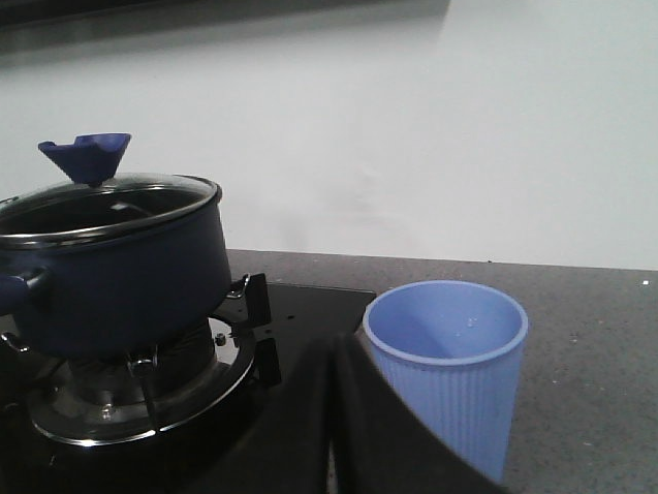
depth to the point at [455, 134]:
53 centimetres.
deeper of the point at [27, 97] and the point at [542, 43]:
The point at [27, 97].
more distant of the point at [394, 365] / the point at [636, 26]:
The point at [636, 26].
